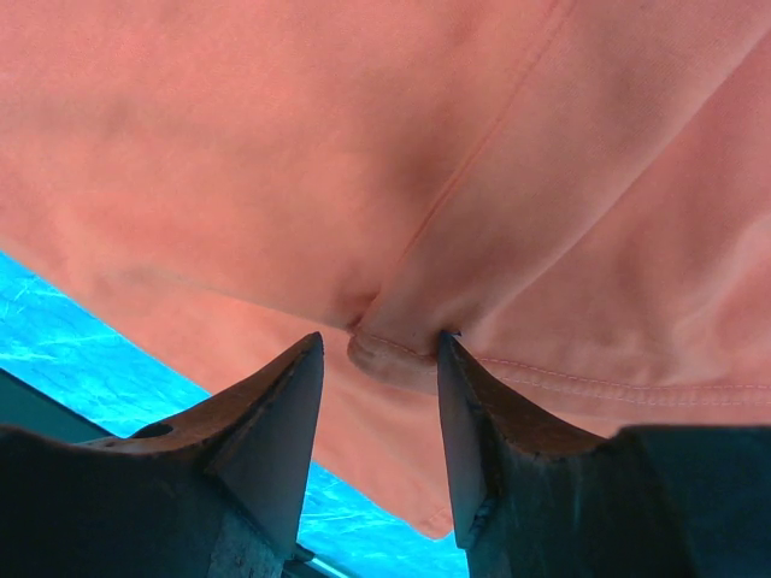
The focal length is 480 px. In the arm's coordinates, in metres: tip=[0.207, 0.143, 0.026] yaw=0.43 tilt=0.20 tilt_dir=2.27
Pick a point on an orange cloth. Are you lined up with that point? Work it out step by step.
Orange cloth: pixel (534, 177)
Where the gripper would land: (380, 325)
Offset right in the picture ~ 0.041 m
Offset up in the picture ~ 0.053 m
Picture right, in the arm's axes = (cos(yaw), sin(yaw)) = (cos(0.43), sin(0.43)) = (0.909, 0.417)
Picture up, in the arm's axes = (-sin(yaw), cos(yaw)) = (-0.417, 0.909)
Move = offset right * picture right + offset up * picture up = 0.041 * (0.909, 0.417) + 0.053 * (-0.417, 0.909) = (0.015, 0.065) m
Goal = tip + move = (0.207, 0.143) + (0.015, 0.065) = (0.222, 0.208) m
Distance to move = sqrt(0.015**2 + 0.065**2) = 0.067 m
Lined up (within 0.02 m)? 0.067 >= 0.02, so no
